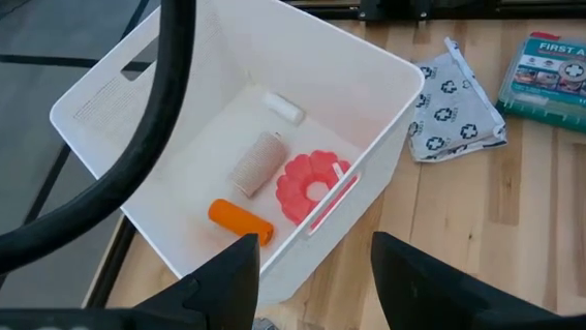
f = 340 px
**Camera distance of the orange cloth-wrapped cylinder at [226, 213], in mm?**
519mm

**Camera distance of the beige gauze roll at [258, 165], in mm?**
534mm

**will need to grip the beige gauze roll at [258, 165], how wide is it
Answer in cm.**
5.5cm

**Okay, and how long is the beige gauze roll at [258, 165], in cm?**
10.3cm

